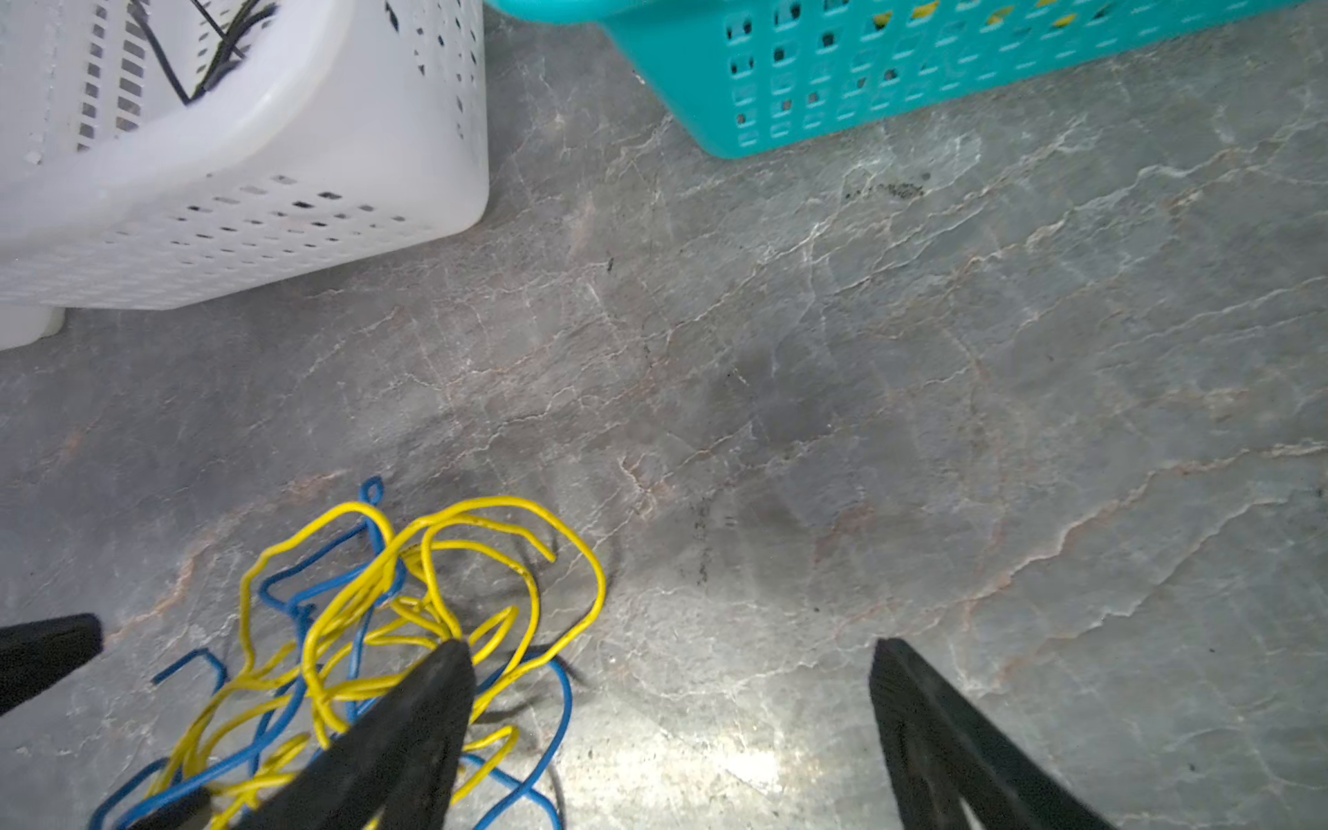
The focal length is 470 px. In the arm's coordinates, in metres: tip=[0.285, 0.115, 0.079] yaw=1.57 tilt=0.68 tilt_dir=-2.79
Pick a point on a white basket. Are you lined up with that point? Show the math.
White basket: at (163, 203)
Where the gripper would land, going straight down: (719, 590)
Gap right in the picture ≈ -0.107 m
Gap up in the picture ≈ 0.092 m
Picture right, in the arm's axes = (cos(yaw), sin(yaw)) = (cos(1.57), sin(1.57)) = (0.001, 1.000)
Picture up, in the arm's axes = (-sin(yaw), cos(yaw)) = (-1.000, 0.001)
Move = gap right · picture right + gap up · picture up = -0.107 · (0.001, 1.000) + 0.092 · (-1.000, 0.001) = (-0.092, -0.107) m
Target = tip + move = (0.285, 0.115) + (-0.092, -0.107) = (0.193, 0.008) m
Length of the move = √((-0.092)² + (-0.107)²) = 0.141 m
Lined up (within 0.02 m)? 0.141 ≥ 0.02, so no
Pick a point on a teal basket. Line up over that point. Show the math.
Teal basket: at (777, 73)
Where the gripper would land, going straight down: (719, 590)
Gap right in the picture ≈ 0.027 m
Gap up in the picture ≈ 0.131 m
Picture right, in the arm's axes = (cos(yaw), sin(yaw)) = (cos(1.57), sin(1.57)) = (0.001, 1.000)
Picture up, in the arm's axes = (-sin(yaw), cos(yaw)) = (-1.000, 0.001)
Move = gap right · picture right + gap up · picture up = 0.027 · (0.001, 1.000) + 0.131 · (-1.000, 0.001) = (-0.131, 0.027) m
Target = tip + move = (0.285, 0.115) + (-0.131, 0.027) = (0.154, 0.142) m
Length of the move = √((-0.131)² + 0.027²) = 0.134 m
Lined up to begin with (within 0.02 m)? 0.134 ≥ 0.02, so no
